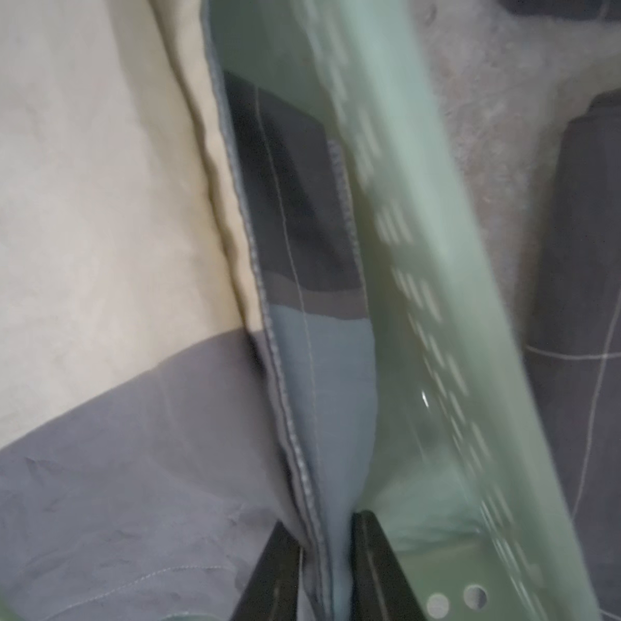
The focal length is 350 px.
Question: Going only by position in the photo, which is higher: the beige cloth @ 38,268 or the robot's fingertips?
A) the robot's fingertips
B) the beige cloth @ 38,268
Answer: B)

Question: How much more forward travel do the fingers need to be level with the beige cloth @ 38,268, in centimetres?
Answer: 2.1 cm

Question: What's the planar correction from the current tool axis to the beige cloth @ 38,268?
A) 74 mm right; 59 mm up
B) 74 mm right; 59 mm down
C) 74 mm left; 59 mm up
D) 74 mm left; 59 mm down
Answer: C)

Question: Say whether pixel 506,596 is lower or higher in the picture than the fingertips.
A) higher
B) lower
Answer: B)

